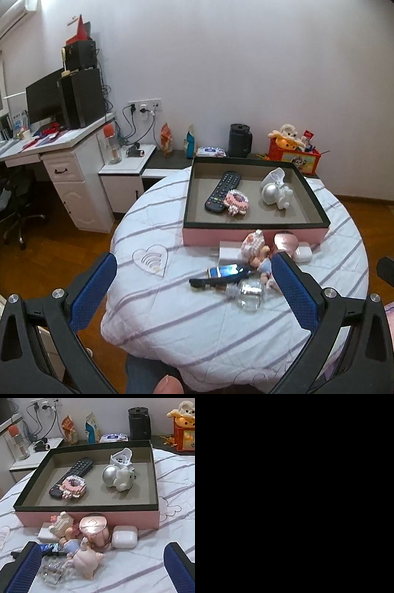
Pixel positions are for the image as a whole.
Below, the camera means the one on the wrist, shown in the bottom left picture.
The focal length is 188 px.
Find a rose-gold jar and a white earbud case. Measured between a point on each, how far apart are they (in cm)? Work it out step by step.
Rose-gold jar: at (94, 531), depth ≈ 28.7 cm
White earbud case: at (125, 537), depth ≈ 30.3 cm
Gap across the image ≈ 5.1 cm
Depth gap = 30.3 − 28.7 = 1.6 cm
Straight-line distance = √(gap across the image² + depth gap²) = √(5.1² + 1.6²) = 5.3 cm
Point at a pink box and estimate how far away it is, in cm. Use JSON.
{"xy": [87, 517], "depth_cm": 30.9}
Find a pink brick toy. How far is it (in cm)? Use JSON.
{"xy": [75, 487], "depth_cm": 40.6}
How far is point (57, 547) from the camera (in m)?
0.314
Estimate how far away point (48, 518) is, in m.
0.346
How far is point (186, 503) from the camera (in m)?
0.348
